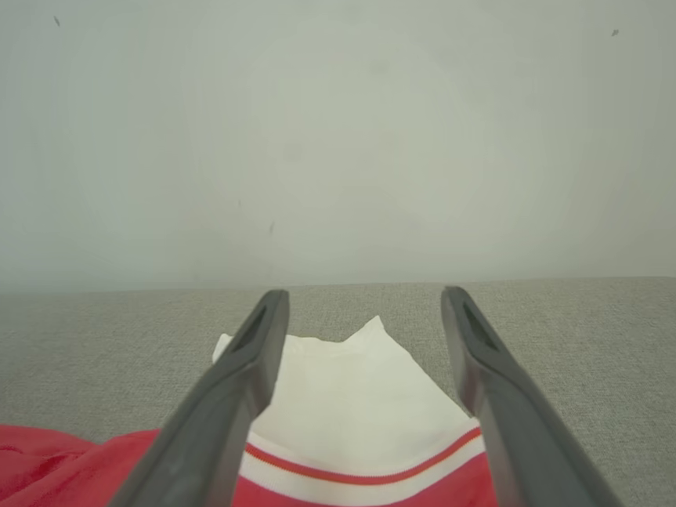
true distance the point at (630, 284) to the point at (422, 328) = 20.2 cm
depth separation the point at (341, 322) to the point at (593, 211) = 14.9 cm
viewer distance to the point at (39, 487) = 17.5 cm
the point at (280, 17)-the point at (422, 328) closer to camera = The point at (422, 328)
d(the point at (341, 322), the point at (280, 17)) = 31.6 cm
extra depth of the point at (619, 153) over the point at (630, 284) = 9.7 cm
